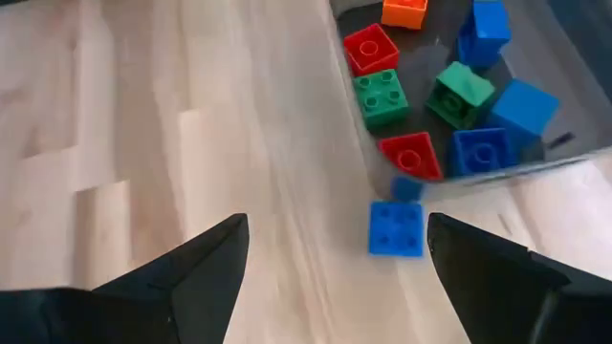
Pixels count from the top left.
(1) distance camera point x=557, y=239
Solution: 19.7 centimetres.
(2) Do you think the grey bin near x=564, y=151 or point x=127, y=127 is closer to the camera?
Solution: The grey bin near x=564, y=151.
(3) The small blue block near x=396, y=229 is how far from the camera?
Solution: 18.7 centimetres.
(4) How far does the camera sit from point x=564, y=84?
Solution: 22.9 centimetres.
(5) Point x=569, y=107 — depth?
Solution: 22.3 centimetres.
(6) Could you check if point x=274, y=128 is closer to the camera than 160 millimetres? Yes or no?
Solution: No.
